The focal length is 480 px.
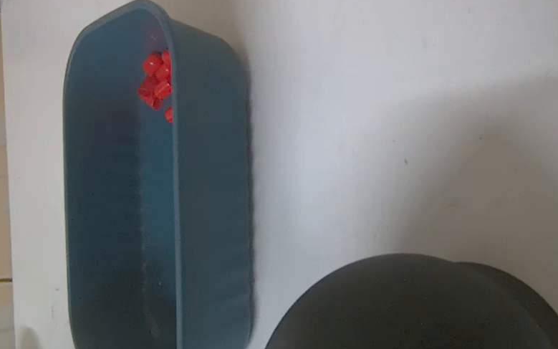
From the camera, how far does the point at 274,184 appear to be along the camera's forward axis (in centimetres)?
32.4

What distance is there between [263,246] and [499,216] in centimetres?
16.4

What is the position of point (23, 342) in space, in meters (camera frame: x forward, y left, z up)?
(0.689, 0.353, -0.221)

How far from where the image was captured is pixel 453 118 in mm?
231

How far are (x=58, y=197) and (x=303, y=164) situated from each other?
1.322ft

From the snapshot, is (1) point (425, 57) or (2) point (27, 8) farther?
(2) point (27, 8)

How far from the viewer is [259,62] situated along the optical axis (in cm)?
33.5

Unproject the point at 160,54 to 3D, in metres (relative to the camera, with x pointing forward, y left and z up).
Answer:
(0.388, 0.091, 0.086)

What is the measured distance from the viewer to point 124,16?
34.4 cm

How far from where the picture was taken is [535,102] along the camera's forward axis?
204 millimetres

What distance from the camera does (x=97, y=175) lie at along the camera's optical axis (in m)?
0.414

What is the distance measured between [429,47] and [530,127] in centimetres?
6.4

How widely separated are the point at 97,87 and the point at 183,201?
0.166 meters

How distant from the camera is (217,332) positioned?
30.5 centimetres

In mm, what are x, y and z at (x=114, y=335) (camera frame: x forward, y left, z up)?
(408, 136, -127)

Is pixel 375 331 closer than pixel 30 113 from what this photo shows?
Yes

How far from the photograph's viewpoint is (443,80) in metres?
0.236

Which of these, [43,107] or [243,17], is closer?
[243,17]

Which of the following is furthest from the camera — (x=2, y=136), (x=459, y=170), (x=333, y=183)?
(x=2, y=136)

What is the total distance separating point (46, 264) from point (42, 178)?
0.100m

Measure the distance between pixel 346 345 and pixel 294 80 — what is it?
19.2cm

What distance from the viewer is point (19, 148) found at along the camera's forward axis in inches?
27.33

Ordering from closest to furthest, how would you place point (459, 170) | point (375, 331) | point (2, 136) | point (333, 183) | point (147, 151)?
point (375, 331), point (459, 170), point (333, 183), point (147, 151), point (2, 136)
